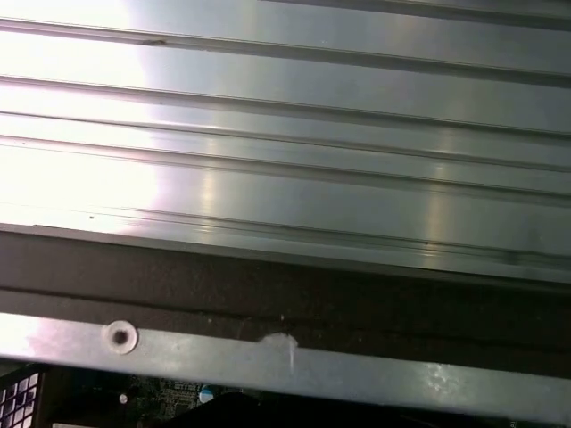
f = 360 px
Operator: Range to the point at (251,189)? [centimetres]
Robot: 21.8 cm
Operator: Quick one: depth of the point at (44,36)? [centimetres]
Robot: 22.8 cm
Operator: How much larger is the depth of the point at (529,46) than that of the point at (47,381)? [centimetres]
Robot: 5.1 cm
